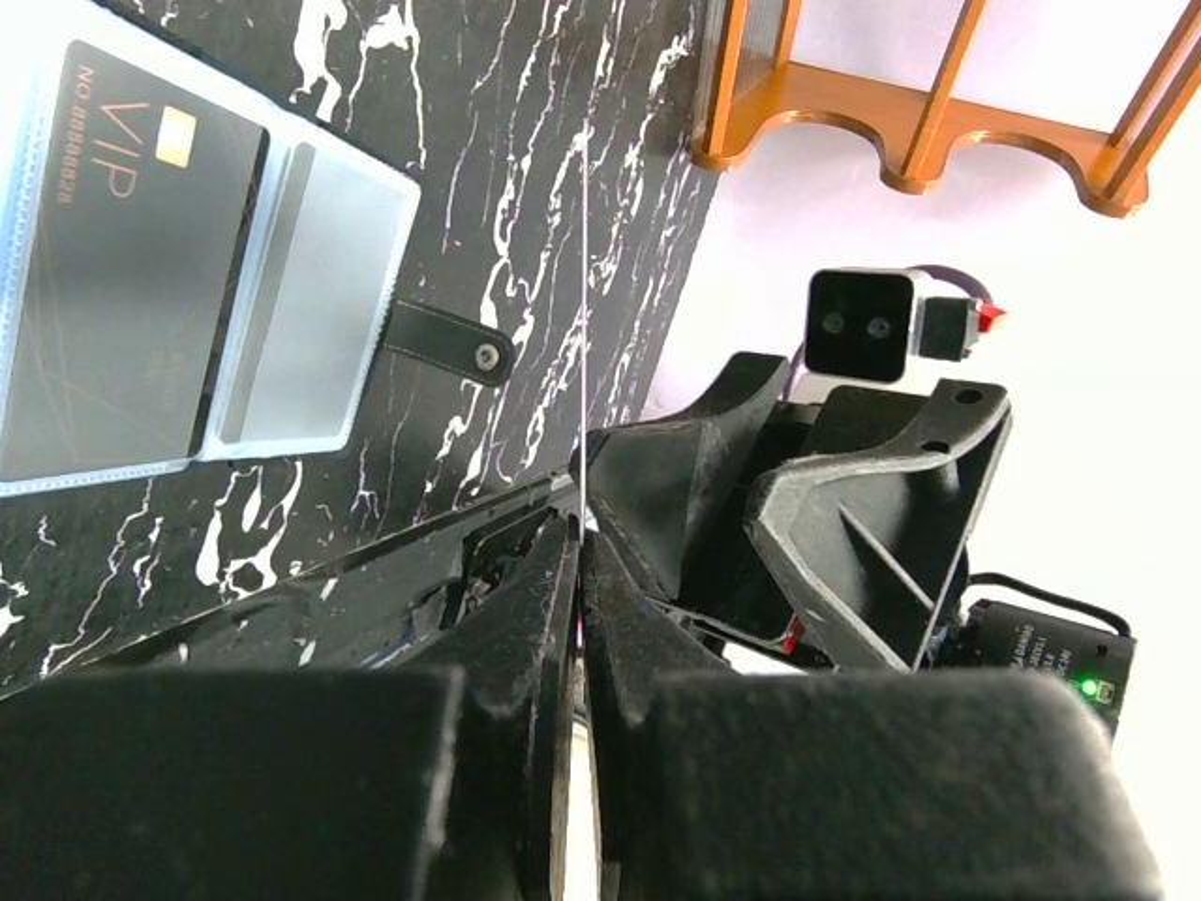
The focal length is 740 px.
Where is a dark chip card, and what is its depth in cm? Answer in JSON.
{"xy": [152, 169], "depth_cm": 15.2}
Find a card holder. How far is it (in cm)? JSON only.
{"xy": [201, 248], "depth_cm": 17.0}
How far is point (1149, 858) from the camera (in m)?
0.029
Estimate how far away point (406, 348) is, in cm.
27.3
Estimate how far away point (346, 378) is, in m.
0.247
